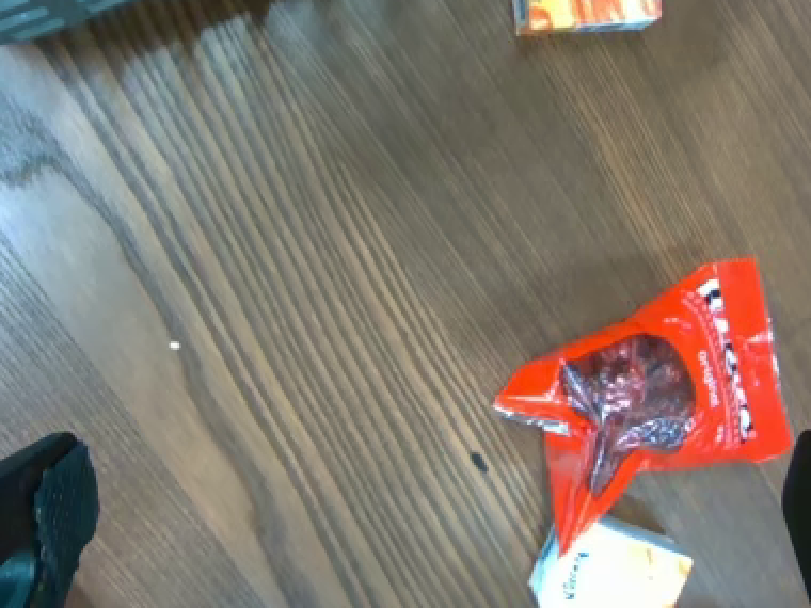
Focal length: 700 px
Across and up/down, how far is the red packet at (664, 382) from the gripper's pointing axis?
right 11.3 centimetres, down 15.0 centimetres

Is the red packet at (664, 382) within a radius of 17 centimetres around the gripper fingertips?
no

